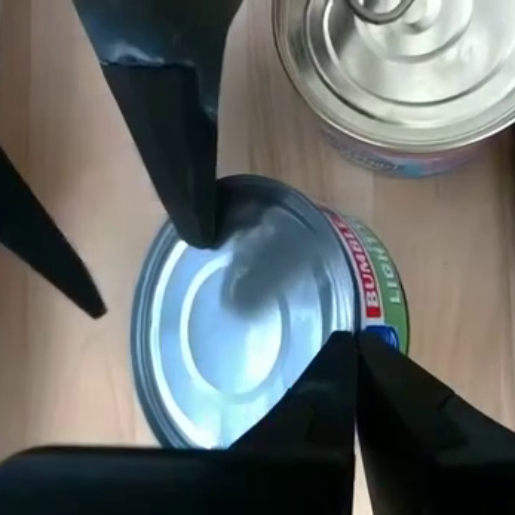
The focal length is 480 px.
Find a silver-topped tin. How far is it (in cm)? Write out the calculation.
Location: (244, 303)
Opposite edges: (133, 362), (369, 234)
Apparent size = √((369 − 133)² + (362 − 234)²) = 268 px
Physical size ≈ 7.9 cm
Depth = focal length × physical size / apparent size = 480 × 7.9 / 268 = 14.1 cm
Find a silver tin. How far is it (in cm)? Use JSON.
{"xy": [416, 83], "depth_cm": 13.2}
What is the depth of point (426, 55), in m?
0.13
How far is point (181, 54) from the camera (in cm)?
10.9
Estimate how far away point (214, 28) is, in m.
0.10
